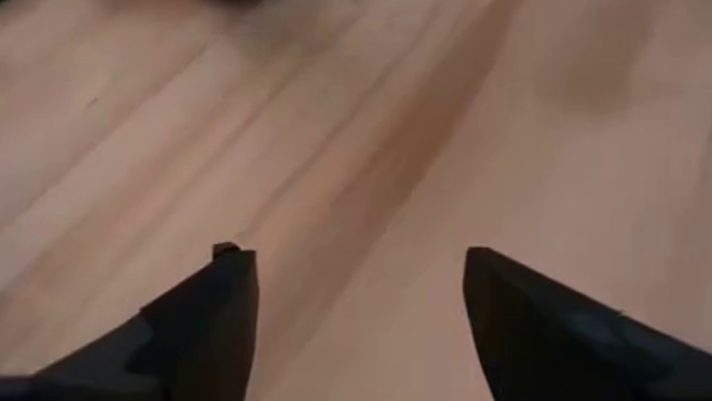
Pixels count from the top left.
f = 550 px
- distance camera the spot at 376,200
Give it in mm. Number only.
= 259
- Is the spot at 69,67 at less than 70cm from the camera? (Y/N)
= Y
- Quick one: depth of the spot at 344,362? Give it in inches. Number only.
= 8.6
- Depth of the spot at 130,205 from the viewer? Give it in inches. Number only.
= 9.8
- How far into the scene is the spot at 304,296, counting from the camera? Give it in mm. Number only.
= 231
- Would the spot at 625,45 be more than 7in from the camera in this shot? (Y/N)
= Y
